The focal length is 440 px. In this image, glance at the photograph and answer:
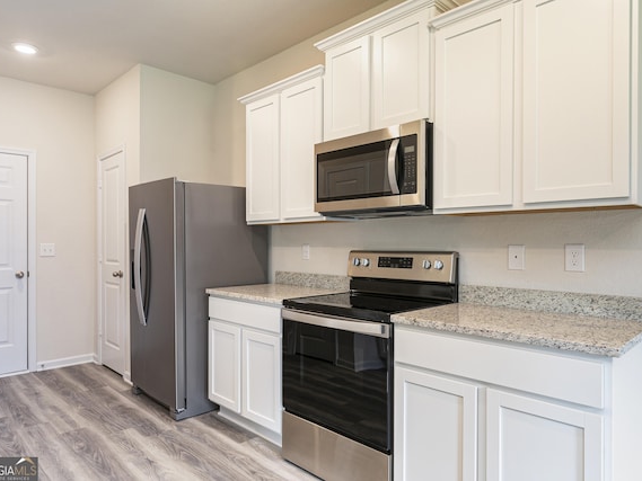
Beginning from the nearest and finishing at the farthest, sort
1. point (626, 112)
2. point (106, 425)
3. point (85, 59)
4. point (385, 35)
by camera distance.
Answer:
point (626, 112) < point (385, 35) < point (106, 425) < point (85, 59)

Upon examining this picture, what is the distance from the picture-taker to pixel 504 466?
1.55 meters

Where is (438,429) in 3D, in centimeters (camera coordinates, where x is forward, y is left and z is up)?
(176, -47, -75)

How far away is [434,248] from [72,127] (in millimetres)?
3888

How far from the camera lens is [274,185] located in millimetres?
3011

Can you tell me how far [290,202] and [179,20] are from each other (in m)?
1.46

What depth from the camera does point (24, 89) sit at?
13.8 ft

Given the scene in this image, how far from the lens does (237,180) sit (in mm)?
3966

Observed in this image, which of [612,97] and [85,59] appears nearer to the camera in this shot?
[612,97]

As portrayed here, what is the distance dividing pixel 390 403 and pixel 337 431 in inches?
15.8

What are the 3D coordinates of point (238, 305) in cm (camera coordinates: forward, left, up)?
(283, 52, -42)

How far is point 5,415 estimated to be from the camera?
10.3 feet

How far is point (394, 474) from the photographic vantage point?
6.29 feet

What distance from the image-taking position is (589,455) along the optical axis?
4.43ft

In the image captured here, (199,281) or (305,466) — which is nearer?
(305,466)

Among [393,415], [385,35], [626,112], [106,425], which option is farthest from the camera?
[106,425]

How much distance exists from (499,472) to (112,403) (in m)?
2.89

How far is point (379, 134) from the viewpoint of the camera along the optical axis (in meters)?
2.24

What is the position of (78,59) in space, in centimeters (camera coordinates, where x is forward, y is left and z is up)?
(368, 200, 150)

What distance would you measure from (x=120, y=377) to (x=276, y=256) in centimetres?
190

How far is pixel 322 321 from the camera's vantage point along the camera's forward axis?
7.31 feet

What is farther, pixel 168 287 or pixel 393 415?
pixel 168 287

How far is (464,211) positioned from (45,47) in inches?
135
